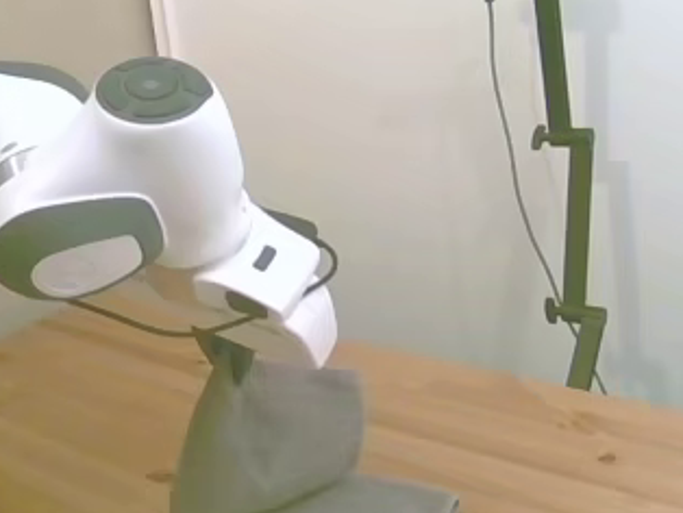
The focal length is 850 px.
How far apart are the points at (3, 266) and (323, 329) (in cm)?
23.9
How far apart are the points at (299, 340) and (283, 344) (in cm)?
3.1
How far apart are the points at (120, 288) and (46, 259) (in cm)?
20.4
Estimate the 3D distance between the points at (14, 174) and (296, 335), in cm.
23.0
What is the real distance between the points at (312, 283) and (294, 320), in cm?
3.3
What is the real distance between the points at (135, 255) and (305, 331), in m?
0.146
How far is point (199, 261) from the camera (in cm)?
58.2
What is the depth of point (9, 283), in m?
0.534
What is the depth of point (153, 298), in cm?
70.0
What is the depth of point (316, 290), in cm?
62.1
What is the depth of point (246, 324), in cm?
65.3
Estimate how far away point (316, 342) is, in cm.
62.3
